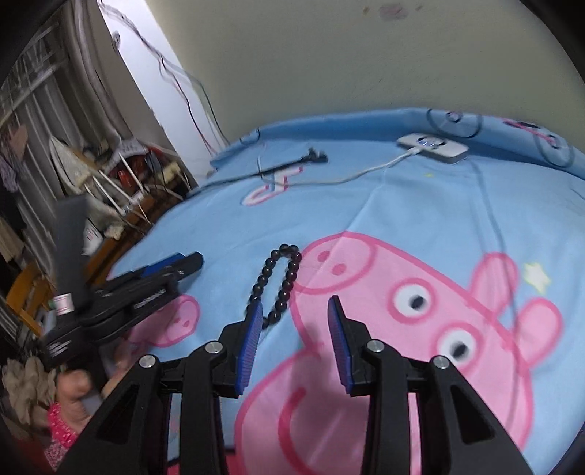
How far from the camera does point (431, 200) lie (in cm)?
18.0

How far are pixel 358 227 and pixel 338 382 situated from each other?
13.0cm

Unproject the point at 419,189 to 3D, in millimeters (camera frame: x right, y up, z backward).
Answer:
(127, 61, -196)

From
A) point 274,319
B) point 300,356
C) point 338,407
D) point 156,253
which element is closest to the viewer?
point 338,407

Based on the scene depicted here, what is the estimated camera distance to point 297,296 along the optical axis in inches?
6.64

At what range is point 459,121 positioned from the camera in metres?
0.20

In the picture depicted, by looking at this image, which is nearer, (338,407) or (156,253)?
(338,407)

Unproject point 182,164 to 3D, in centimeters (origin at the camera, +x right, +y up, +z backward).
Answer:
(-31.8, 24.3, -55.8)

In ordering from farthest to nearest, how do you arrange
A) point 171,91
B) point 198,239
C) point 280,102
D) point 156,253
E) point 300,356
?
1. point 171,91
2. point 280,102
3. point 156,253
4. point 198,239
5. point 300,356

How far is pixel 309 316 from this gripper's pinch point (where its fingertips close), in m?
0.03

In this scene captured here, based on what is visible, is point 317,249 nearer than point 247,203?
Yes

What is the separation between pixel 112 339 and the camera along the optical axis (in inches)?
3.95

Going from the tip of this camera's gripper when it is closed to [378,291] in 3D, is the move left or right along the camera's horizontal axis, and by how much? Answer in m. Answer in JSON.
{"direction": "right", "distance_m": 0.057}

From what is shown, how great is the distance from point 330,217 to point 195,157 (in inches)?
21.01

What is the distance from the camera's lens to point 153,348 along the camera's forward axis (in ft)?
0.59

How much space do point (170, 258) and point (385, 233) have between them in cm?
21.9

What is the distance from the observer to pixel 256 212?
27.8 cm

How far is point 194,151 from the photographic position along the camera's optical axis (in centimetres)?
56.3

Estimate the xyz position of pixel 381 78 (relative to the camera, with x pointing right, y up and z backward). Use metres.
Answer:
(0.131, 0.255, -0.245)

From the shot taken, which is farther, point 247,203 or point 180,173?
point 180,173

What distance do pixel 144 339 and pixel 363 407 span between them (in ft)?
0.73

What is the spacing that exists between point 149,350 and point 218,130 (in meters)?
0.61

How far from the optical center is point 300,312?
0.16m

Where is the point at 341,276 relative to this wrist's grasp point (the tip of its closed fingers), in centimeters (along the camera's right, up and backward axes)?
(3.4, 1.6, -3.7)

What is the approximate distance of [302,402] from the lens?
0.11 m

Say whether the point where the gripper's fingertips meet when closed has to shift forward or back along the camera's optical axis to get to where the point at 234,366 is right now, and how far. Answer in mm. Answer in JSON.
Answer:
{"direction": "back", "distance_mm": 57}

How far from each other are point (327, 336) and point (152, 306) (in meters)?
0.12
